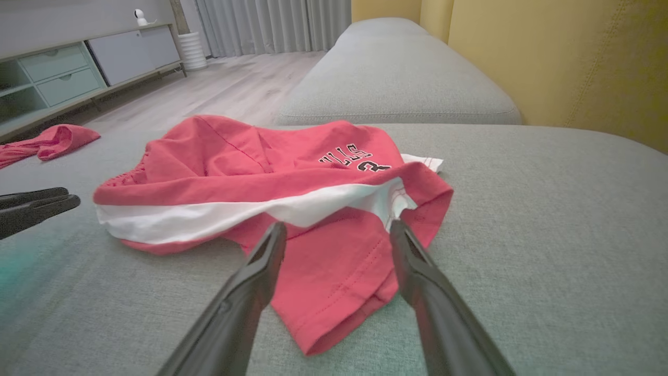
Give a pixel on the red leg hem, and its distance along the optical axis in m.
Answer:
(339, 292), 0.156 m

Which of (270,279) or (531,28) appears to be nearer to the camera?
(270,279)

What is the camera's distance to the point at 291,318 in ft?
0.488

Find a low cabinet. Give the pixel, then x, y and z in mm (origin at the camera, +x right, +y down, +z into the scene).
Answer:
[79,68], at (-1727, -954, 1644)

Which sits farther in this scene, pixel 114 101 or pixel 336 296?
pixel 114 101

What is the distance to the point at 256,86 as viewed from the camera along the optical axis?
6.842ft

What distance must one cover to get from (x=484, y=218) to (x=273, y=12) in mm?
3857

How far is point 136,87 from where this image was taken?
245.0cm

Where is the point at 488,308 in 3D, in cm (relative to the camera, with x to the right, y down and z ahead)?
(9.4, 6.1, 15.5)

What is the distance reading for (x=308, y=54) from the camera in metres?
3.105

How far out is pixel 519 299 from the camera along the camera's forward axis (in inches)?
6.20

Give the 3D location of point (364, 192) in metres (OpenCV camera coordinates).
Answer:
(0.019, -0.010, 0.169)

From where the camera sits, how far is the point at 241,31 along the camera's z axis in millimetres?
3273

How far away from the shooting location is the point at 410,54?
32.46 inches

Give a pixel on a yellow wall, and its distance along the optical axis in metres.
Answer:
(573, 62), 0.421 metres

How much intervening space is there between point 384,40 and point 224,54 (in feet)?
10.689

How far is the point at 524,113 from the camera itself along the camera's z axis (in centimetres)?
54.8

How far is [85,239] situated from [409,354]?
28.6 centimetres

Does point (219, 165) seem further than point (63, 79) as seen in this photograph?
No

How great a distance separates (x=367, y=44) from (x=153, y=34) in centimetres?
223.3
